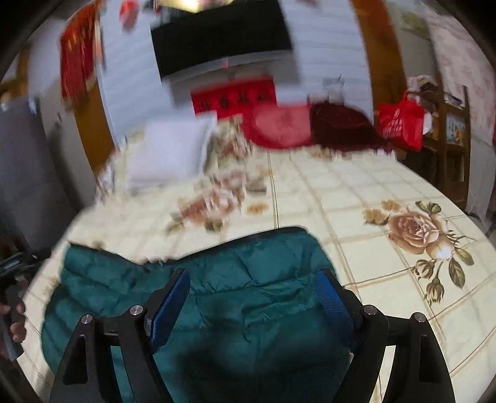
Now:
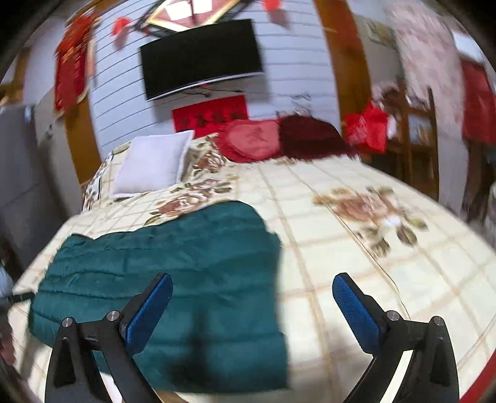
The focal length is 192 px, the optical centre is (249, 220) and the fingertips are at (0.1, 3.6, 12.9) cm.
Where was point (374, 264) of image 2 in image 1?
[428, 311]
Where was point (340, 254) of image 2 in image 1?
[398, 296]
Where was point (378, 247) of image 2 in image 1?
[433, 288]
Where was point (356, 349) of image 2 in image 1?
out of view
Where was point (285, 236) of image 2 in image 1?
[342, 270]
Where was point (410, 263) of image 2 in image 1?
[458, 309]
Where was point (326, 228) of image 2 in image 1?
[385, 260]
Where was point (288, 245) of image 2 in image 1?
[346, 284]
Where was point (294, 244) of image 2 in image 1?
[352, 282]
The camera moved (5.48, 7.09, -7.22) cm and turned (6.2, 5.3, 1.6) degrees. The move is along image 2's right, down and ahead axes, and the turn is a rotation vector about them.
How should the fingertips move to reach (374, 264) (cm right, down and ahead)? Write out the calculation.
In image 1: (428, 311)
Lens distortion: too large to triangulate
Depth by eye ~ 22.8 cm
Right of the camera ~ 17.8 cm
Down from the camera ~ 6.3 cm
Offset = (right, down, depth) - fingertips = (17.8, 6.3, 22.8) - (0.1, 3.6, 12.9) = (17.7, 2.7, 9.9) cm
Between the fingers? no
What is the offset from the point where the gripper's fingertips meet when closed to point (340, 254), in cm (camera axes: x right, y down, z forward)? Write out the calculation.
In image 1: (398, 296)
Lens distortion: too large to triangulate
Depth by eye ~ 26.6 cm
Right of the camera ~ 13.8 cm
Down from the camera ~ 5.2 cm
Offset = (right, down, depth) - fingertips = (13.8, 5.2, 26.6) - (0.1, 3.6, 12.9) = (13.7, 1.6, 13.7) cm
Between the fingers? no
